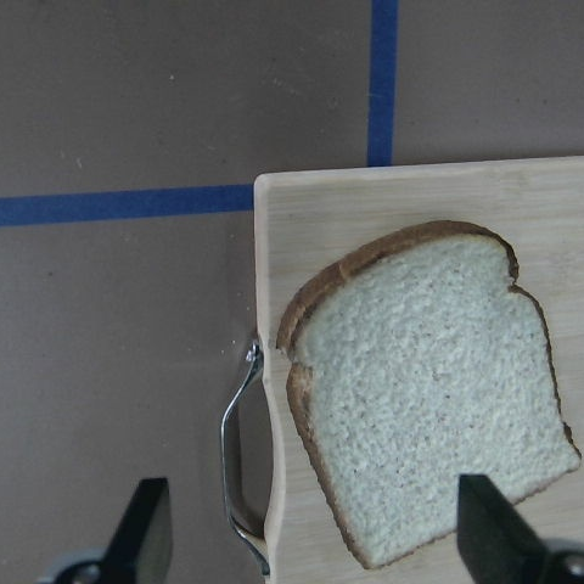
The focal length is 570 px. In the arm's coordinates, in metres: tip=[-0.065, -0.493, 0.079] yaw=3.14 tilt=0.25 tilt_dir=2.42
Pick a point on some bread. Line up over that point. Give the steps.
Bread: at (421, 380)
Going straight down, the gripper lands at: (268, 396)
Error right in the image ≈ 0.058 m
Error up in the image ≈ 0.006 m
Image right, in the arm's axes = (cos(yaw), sin(yaw)) = (cos(3.14), sin(3.14)) = (-1.000, 0.002)
Image up, in the arm's axes = (-sin(yaw), cos(yaw)) = (-0.002, -1.000)
Move = error right × image right + error up × image up = 0.058 × (-1.000, 0.002) + 0.006 × (-0.002, -1.000) = (-0.058, -0.006) m
Target = tip + move = (-0.065, -0.493) + (-0.058, -0.006) = (-0.123, -0.499) m
Length of the move = √((-0.058)² + (-0.006)²) = 0.058 m
Already lined up (within 0.02 m)? 0.058 ≥ 0.02, so no
